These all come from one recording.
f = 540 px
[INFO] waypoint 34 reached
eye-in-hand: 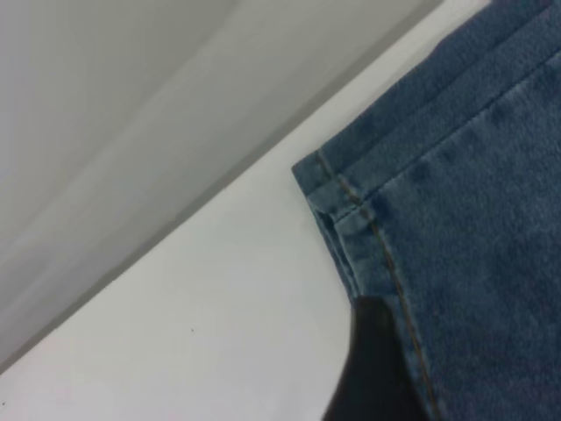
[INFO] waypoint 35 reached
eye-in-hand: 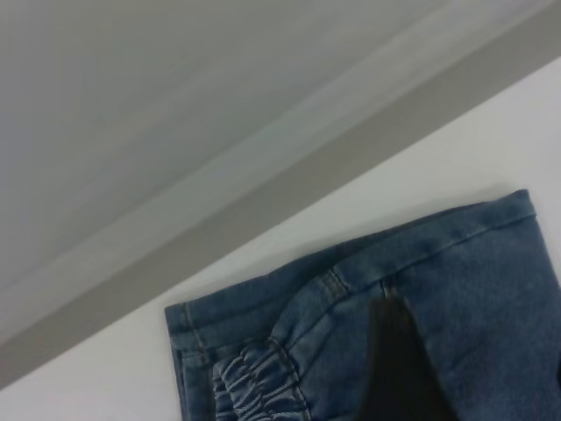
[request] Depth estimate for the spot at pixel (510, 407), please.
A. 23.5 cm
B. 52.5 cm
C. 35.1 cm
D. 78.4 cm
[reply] C
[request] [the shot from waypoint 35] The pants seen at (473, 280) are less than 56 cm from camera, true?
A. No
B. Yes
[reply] B
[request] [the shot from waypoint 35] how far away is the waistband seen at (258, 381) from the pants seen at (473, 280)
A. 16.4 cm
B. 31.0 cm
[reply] A
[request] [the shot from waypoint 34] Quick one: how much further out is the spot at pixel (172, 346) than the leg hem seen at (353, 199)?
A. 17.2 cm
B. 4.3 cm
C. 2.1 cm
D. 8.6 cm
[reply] B
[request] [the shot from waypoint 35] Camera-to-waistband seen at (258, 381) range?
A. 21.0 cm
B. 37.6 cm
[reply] B
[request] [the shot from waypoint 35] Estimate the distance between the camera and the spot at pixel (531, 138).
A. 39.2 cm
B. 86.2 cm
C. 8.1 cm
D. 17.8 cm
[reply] A
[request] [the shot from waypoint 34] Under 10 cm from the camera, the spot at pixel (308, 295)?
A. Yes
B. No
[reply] B
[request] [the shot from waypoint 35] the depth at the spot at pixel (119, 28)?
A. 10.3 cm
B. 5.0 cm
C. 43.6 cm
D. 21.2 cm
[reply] C
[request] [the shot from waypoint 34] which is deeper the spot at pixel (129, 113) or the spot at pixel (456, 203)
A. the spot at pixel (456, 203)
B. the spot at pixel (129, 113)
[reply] B
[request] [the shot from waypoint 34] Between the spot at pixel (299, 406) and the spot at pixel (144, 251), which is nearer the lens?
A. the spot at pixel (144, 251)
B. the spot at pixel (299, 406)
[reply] B
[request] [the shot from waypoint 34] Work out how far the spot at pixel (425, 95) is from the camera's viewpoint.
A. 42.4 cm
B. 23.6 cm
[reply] B
